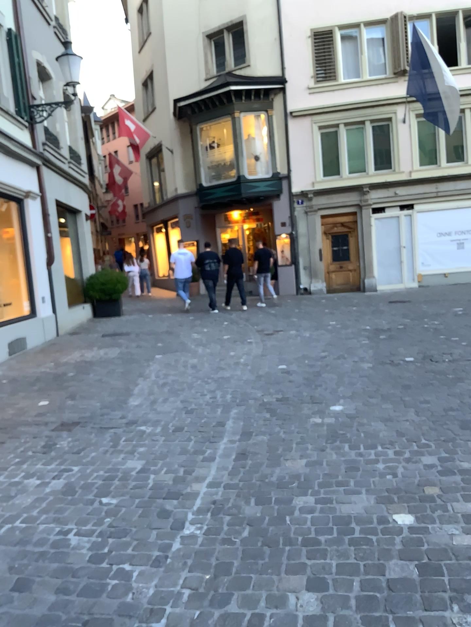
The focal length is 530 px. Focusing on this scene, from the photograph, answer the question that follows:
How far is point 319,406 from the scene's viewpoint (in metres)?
4.20

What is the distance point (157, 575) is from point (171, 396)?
109 inches

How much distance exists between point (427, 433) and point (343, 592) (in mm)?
1658

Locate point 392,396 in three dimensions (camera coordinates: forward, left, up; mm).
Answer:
(4199, -1257, -718)

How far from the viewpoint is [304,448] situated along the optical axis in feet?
11.0

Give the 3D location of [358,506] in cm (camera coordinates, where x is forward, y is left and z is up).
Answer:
(253, -59, -96)

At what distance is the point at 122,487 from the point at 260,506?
2.80 feet

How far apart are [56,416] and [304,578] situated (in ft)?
9.83

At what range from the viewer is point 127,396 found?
4965 millimetres

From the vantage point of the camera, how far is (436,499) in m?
2.52

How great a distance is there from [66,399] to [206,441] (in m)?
1.91

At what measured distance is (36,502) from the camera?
2.91m

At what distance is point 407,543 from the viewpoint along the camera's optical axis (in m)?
2.19

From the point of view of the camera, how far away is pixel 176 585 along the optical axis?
6.86 feet

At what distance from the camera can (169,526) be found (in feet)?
8.35

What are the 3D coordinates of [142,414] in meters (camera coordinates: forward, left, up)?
(4.41, 0.77, -0.90)

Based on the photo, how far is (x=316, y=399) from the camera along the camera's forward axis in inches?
174
